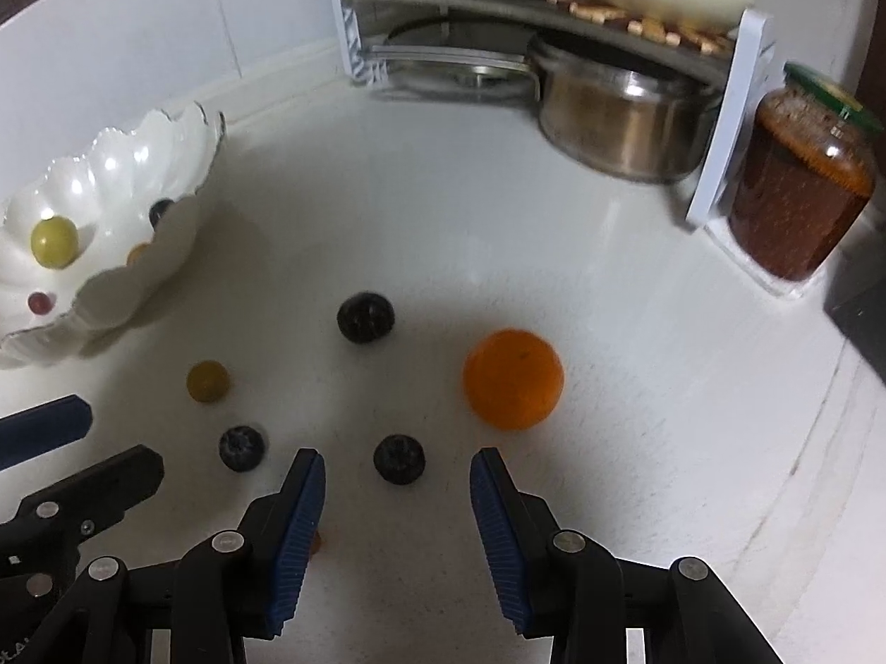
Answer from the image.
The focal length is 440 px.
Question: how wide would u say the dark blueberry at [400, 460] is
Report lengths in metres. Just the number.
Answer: 0.022

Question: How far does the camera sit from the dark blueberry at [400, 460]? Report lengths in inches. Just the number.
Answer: 7.0

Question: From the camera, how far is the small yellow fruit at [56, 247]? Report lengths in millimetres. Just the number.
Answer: 279

